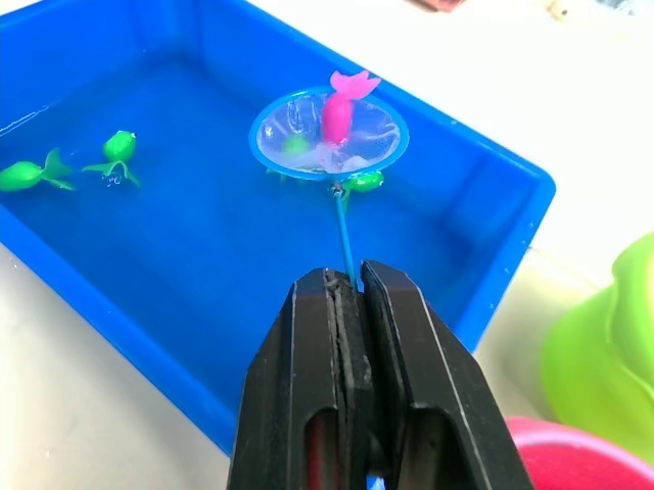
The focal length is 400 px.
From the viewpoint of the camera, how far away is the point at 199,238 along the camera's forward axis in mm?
224

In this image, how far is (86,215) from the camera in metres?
0.221

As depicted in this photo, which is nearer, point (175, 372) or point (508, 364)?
point (175, 372)

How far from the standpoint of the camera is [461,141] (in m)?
0.219

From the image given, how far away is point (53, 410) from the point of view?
0.185m

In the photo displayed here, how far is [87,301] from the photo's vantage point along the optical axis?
0.139 m

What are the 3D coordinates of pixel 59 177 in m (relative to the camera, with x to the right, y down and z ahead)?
(-0.156, -0.038, 0.229)

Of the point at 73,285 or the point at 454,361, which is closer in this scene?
the point at 454,361

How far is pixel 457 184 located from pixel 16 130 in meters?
0.269

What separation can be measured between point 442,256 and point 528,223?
0.057 metres

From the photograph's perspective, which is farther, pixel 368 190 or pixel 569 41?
pixel 569 41

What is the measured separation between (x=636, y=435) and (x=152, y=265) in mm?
238

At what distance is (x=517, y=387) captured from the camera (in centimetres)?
21.5

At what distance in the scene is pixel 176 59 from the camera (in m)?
0.297

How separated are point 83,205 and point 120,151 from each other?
0.038 metres

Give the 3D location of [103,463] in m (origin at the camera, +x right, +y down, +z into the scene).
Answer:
(-0.101, 0.099, 0.176)

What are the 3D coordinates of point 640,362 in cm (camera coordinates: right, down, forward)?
(11.9, 4.6, 15.1)

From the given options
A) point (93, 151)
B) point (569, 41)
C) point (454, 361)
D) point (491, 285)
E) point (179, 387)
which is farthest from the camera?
point (569, 41)

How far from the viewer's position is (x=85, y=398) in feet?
0.618

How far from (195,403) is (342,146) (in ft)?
0.420

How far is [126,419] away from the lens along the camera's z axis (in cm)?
18.5

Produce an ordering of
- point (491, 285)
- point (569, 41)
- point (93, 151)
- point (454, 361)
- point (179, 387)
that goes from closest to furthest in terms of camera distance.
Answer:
point (454, 361) → point (179, 387) → point (491, 285) → point (93, 151) → point (569, 41)
